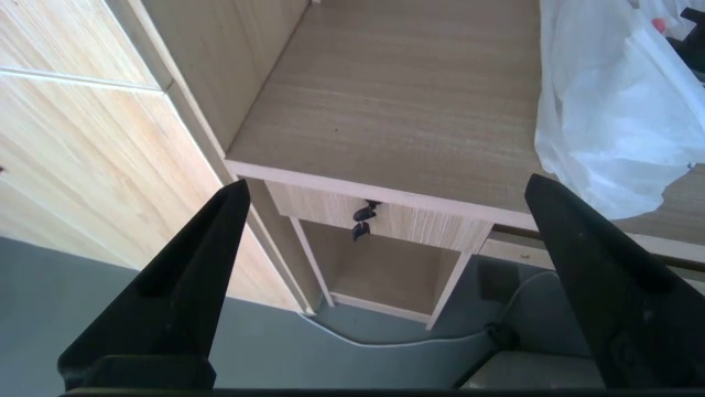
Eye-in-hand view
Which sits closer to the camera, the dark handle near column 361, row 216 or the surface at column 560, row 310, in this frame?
dark handle near column 361, row 216
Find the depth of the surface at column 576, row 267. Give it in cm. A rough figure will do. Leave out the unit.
10
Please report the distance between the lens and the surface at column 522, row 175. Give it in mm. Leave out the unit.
391
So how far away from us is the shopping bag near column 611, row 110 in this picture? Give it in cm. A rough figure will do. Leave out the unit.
29
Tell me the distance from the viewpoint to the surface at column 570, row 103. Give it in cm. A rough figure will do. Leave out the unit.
32
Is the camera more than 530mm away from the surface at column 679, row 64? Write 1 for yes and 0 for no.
0
